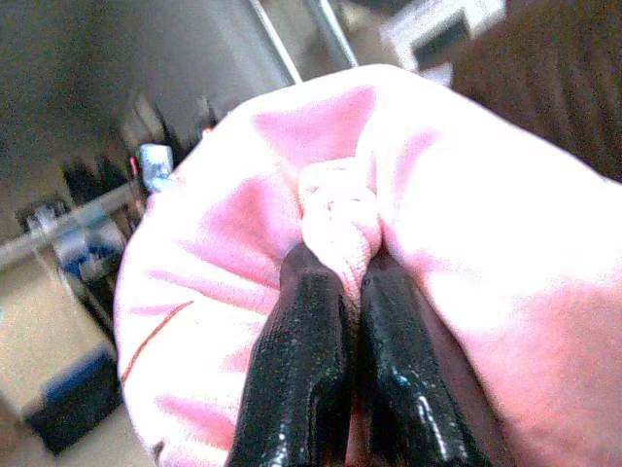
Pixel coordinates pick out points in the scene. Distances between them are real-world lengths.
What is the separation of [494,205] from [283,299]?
0.05m

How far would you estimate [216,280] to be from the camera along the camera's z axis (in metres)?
0.11

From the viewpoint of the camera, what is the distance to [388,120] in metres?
0.10

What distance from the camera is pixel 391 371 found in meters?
0.06

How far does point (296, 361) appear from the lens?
6.0 centimetres

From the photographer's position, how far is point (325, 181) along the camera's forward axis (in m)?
0.11

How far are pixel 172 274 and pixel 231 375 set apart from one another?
0.03 metres

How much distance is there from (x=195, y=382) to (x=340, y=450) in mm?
45

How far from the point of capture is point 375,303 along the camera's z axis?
2.86 inches

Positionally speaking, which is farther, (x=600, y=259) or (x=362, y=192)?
(x=362, y=192)

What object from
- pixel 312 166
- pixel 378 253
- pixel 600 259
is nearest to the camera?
pixel 600 259

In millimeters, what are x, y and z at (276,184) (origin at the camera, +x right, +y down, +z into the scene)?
(-10, -13, 111)

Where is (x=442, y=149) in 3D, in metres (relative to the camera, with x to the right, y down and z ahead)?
(0.030, -0.019, 0.091)

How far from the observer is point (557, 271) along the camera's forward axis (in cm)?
6.7

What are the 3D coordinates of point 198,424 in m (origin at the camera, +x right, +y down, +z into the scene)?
(-0.025, 0.043, 0.087)

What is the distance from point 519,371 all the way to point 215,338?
68mm

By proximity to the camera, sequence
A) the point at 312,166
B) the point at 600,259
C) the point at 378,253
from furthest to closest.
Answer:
the point at 312,166 > the point at 378,253 > the point at 600,259

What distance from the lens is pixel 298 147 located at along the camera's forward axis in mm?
117

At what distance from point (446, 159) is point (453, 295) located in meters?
0.03

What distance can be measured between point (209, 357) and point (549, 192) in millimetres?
83

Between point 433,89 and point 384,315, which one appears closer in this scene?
point 384,315

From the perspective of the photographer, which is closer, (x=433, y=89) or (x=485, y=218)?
(x=485, y=218)

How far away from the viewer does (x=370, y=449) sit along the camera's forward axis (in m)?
0.07
